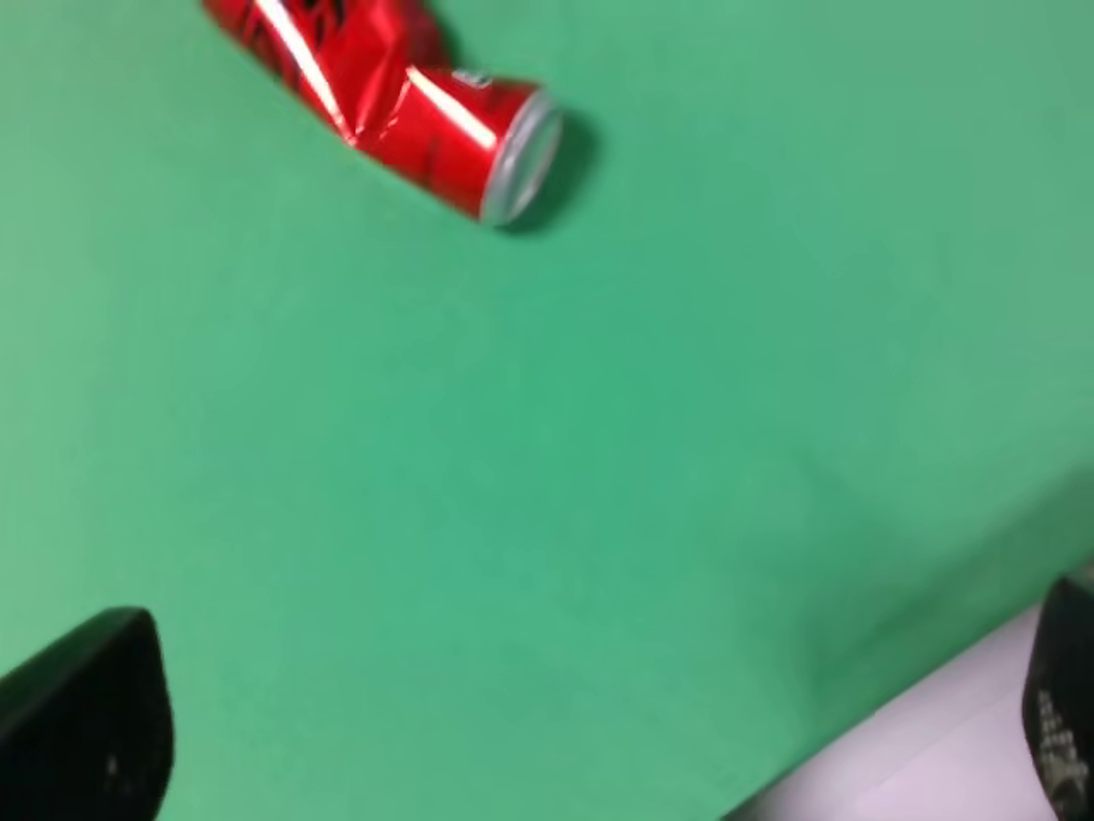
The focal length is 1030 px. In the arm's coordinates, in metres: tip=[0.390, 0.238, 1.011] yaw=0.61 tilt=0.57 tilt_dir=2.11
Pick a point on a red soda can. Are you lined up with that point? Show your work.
Red soda can: at (469, 135)
Where the gripper would land: (533, 612)
Offset right in the image ≈ -0.023 m
Offset up in the image ≈ 0.172 m
Image right, in the arm's axes = (cos(yaw), sin(yaw)) = (cos(0.61), sin(0.61)) = (0.820, 0.573)
Image up, in the arm's axes = (-sin(yaw), cos(yaw)) = (-0.573, 0.820)
Move = offset right × image right + offset up × image up = -0.023 × (0.820, 0.573) + 0.172 × (-0.573, 0.820) = (-0.117, 0.128) m
New position = tip + move = (0.390, 0.238) + (-0.117, 0.128) = (0.273, 0.366) m
Distance to move = √((-0.117)² + 0.128²) = 0.173 m
Lined up (within 0.02 m)? 0.173 ≥ 0.02, so no
